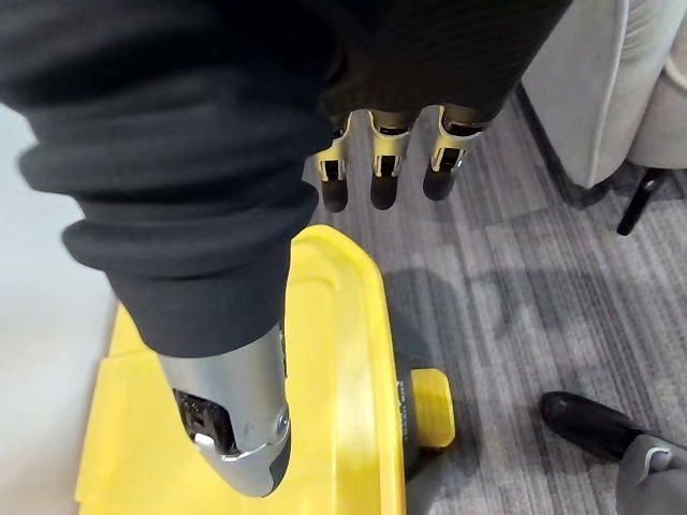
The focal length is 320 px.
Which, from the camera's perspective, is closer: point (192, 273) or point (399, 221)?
point (192, 273)

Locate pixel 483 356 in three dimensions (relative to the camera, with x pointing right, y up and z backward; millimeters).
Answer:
(255, -152, -564)

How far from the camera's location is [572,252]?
56.1 cm

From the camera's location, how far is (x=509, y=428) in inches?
20.58

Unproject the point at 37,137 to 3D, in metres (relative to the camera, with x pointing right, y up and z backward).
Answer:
(-0.041, 0.018, -0.044)

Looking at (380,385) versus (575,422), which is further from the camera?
(575,422)

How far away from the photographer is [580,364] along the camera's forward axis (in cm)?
51.2

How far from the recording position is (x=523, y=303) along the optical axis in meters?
0.566

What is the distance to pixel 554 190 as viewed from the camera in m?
0.603

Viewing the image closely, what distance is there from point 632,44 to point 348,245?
0.284m

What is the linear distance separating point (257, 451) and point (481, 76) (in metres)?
0.090

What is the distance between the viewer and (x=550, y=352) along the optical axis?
0.531 meters

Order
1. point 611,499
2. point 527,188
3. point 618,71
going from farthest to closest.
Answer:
point 527,188, point 611,499, point 618,71

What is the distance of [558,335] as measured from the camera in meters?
0.533

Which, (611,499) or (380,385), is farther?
(611,499)

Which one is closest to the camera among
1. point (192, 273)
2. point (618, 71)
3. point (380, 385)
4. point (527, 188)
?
point (192, 273)

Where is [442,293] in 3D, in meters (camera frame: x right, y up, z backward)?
(0.205, -0.047, -0.625)

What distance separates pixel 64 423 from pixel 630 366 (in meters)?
0.731

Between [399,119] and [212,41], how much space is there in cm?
7.7

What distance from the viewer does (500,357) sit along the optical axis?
55.4 cm

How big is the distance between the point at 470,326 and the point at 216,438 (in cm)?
58.9

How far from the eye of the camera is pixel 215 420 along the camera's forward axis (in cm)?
6.4

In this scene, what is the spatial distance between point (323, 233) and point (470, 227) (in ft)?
1.539
